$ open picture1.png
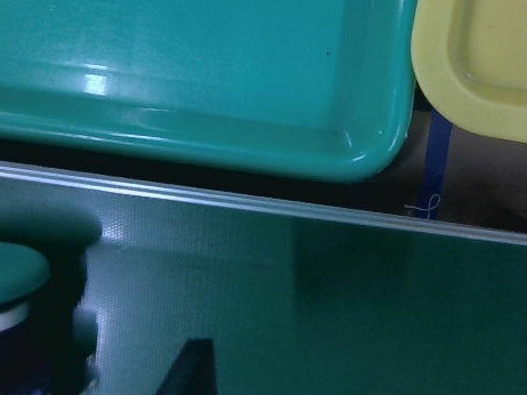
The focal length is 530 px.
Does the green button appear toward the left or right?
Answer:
Left
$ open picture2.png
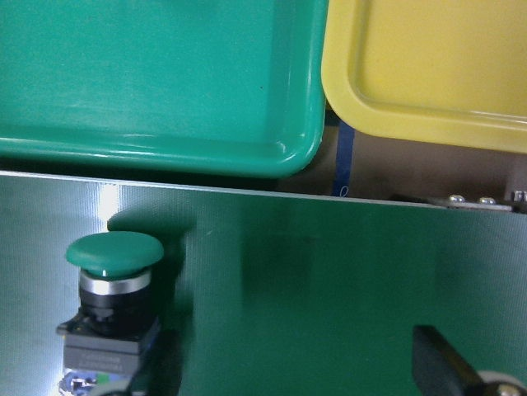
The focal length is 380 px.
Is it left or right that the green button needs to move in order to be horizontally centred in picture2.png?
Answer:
Right
